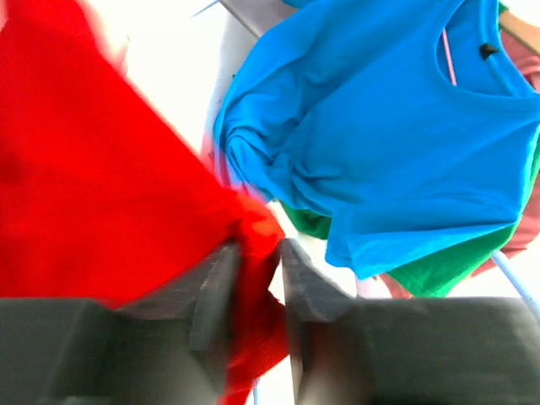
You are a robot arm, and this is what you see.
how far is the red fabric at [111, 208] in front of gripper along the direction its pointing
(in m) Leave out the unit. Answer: 0.022
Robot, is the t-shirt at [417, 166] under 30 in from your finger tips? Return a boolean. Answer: true
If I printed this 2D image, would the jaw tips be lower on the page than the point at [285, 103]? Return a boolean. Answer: true
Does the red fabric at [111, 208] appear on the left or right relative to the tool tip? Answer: left
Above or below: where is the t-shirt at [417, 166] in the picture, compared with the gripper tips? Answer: above
